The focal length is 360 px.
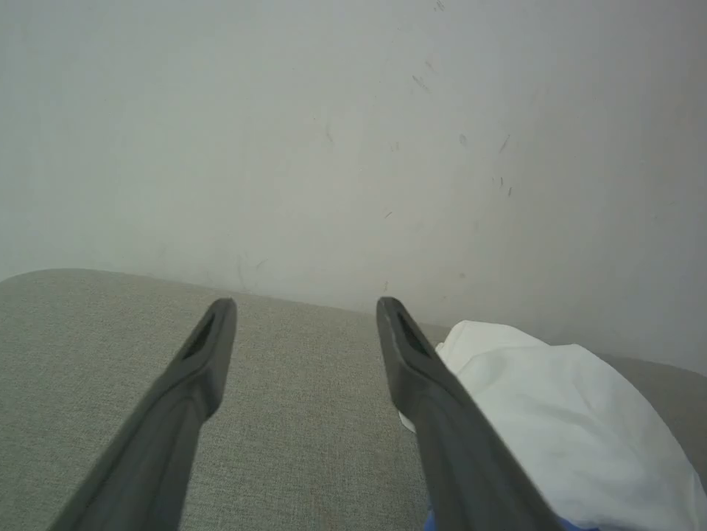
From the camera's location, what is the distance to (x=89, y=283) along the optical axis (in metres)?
0.437

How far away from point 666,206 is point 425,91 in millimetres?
437

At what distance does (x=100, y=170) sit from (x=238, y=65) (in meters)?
0.285

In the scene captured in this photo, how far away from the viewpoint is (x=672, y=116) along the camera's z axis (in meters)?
0.558

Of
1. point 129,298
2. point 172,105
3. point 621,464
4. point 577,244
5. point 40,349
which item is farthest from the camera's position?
point 577,244

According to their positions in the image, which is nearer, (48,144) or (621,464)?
(621,464)

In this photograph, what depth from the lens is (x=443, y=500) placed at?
0.206ft

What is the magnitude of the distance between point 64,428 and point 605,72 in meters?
0.750

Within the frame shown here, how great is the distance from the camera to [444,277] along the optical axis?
650 millimetres

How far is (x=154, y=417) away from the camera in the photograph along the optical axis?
0.063 metres

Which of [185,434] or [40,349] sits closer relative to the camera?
[185,434]

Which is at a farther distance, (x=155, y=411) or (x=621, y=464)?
(x=621, y=464)

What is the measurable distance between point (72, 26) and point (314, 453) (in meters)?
0.648

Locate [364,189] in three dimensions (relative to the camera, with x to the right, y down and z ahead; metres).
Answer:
(0.017, -0.122, 0.583)

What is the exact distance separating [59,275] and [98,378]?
0.843ft

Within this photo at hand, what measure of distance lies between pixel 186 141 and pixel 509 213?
1.732 feet

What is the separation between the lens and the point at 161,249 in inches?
23.89

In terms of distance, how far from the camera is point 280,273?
63.4 cm

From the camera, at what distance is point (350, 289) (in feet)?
2.136

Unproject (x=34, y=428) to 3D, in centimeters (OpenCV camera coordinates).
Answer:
(-22.6, 11.7, 23.4)

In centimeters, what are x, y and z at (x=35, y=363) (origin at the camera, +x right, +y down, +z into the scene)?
(-27.9, 8.7, 29.0)

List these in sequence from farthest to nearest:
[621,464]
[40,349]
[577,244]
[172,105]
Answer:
[577,244] → [172,105] → [40,349] → [621,464]

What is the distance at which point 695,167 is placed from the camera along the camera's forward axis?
58.9 centimetres
